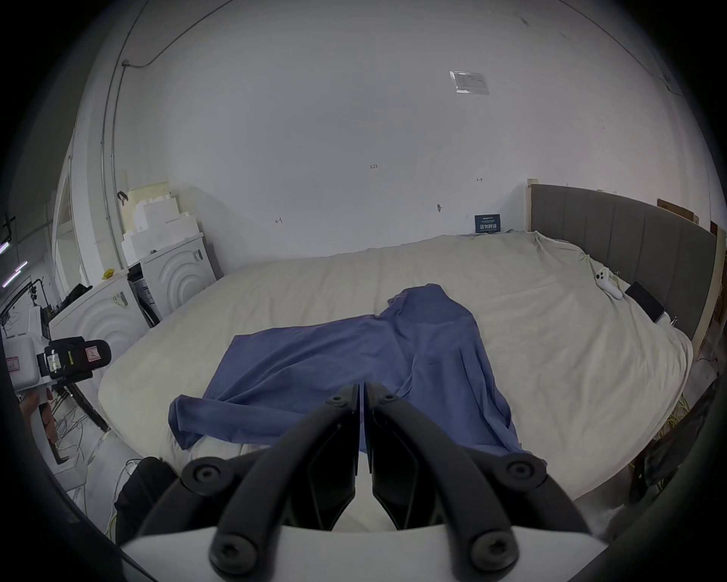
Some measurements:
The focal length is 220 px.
Can you see whether the point at (x=483, y=266) or the point at (x=360, y=184) is farther from the camera?
As for the point at (x=483, y=266) and the point at (x=360, y=184), the farther away is the point at (x=360, y=184).
Tell me if the point at (x=368, y=215) is nearer to the camera than 56 centimetres. Yes or no?
no
Tell me the distance from the viewpoint to the point at (x=473, y=258).
The depth at the point at (x=473, y=258) is 78.2 centimetres.
